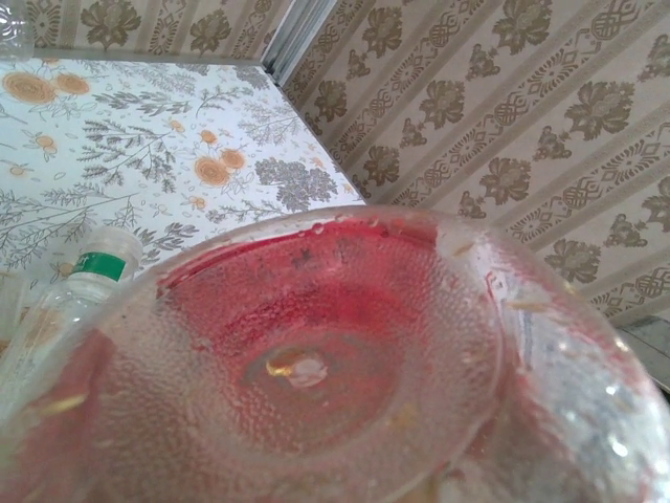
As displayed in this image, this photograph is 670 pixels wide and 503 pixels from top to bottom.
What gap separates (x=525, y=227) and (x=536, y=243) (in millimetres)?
26

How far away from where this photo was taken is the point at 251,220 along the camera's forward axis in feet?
1.50

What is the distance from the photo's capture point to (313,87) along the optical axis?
69.3 centimetres

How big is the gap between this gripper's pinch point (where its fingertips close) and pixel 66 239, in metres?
0.33

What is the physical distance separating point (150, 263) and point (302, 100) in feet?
1.52

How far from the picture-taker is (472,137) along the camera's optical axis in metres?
0.56

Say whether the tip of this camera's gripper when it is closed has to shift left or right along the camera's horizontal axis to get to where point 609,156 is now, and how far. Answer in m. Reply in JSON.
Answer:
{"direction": "right", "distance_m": 0.320}

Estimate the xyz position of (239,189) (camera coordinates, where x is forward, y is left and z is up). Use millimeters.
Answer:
(475, 116, 73)

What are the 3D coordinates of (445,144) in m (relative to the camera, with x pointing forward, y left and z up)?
(0.589, -0.155, 0.156)

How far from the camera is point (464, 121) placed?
0.56 metres

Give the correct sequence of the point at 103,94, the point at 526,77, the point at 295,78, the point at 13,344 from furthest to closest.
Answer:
1. the point at 295,78
2. the point at 526,77
3. the point at 103,94
4. the point at 13,344

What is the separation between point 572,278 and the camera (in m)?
0.54

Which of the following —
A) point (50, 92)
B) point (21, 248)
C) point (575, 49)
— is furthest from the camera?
point (575, 49)

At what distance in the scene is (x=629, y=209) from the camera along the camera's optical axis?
1.585ft

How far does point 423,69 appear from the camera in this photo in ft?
1.89

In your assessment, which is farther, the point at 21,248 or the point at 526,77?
the point at 526,77

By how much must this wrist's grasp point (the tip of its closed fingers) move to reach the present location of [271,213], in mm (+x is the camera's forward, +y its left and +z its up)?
(391, 81, 80)

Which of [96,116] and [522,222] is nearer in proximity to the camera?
[96,116]

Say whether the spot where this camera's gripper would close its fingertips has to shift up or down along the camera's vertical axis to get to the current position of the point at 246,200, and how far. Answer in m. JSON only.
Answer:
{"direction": "up", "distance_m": 0.094}

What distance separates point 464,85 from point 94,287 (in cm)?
50.0

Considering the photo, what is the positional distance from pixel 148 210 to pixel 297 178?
0.700ft

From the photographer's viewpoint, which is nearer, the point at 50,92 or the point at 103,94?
the point at 50,92

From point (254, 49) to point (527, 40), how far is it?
0.41m

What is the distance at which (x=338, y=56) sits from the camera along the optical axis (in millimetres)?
646

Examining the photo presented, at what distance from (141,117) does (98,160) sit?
0.09 metres

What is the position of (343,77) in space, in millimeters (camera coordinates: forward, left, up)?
(653, -9, 281)

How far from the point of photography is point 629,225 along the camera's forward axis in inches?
19.22
